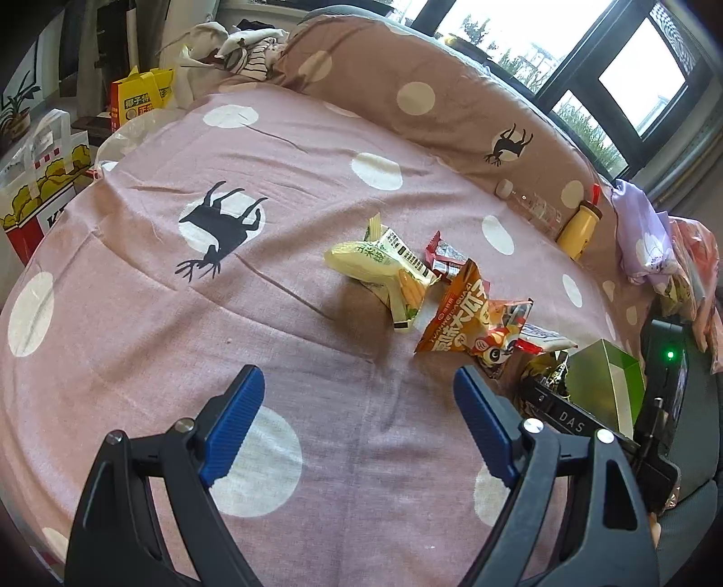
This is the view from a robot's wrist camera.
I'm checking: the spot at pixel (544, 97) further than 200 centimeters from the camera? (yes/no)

no

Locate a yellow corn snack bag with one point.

(380, 266)

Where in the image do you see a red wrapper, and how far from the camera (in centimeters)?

(445, 257), 26 centimeters

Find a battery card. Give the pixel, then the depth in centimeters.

not in frame

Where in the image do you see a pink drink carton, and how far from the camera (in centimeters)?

no pink drink carton visible

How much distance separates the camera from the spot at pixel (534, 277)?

34 centimeters

